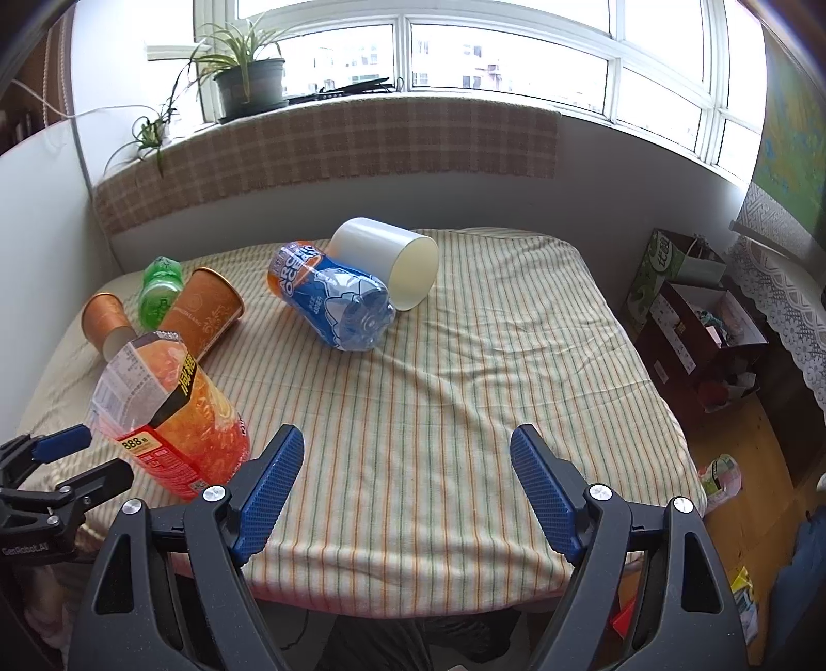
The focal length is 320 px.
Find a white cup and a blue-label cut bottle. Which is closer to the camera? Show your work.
White cup: pixel (392, 263), depth ≈ 25.4 cm
Blue-label cut bottle: pixel (330, 299), depth ≈ 22.6 cm
Depths: 22.6 < 25.4
Closer: blue-label cut bottle
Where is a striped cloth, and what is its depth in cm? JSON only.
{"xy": [491, 361], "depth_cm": 25.2}
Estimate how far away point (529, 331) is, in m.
0.279
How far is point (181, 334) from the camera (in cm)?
22.5
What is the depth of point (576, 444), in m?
0.198
